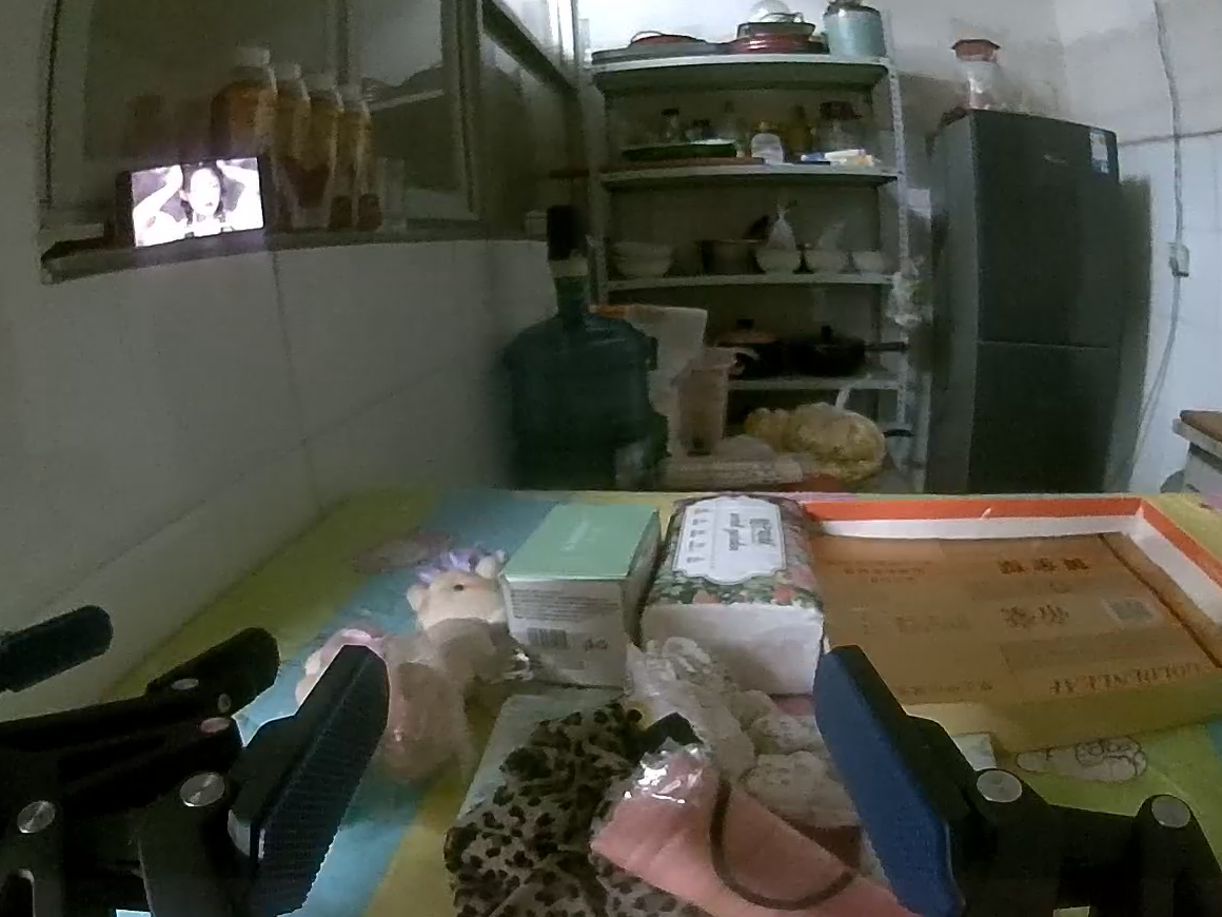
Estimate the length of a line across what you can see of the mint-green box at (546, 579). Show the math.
True span ~ 6.2 cm
Edges: (504, 569), (624, 599)
Apparent span = sqrt((624 - 504)**2 + (599 - 569)**2) = 124 px
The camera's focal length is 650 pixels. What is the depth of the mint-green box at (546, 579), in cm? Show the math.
Distance from the camera = focal length * true span / apparent span = 650 * 6.2 / 124 = 32.5 cm
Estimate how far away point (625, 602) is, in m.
0.305
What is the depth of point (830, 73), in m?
1.782
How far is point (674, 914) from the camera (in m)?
0.175
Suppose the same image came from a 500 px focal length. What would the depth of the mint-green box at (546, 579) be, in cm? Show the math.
Distance from the camera = focal length * true span / apparent span = 500 * 6.2 / 124 = 25.0 cm
